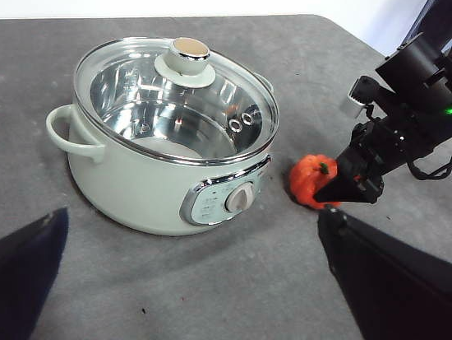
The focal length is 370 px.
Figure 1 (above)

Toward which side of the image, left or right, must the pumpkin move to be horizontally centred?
left

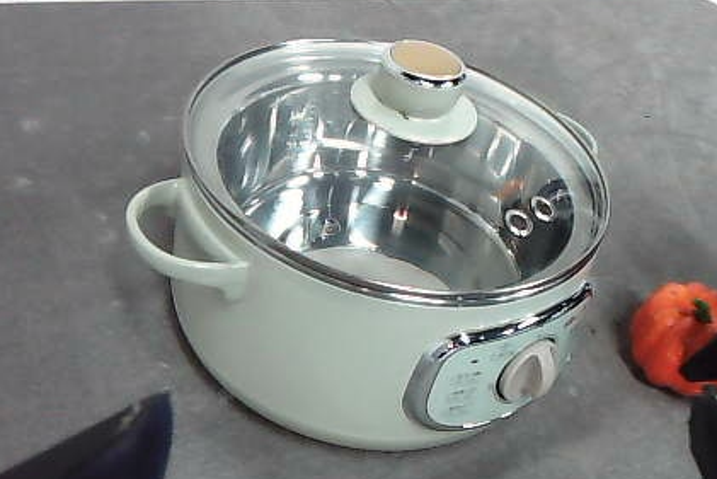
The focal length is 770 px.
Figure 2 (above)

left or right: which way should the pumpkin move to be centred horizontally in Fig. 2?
left

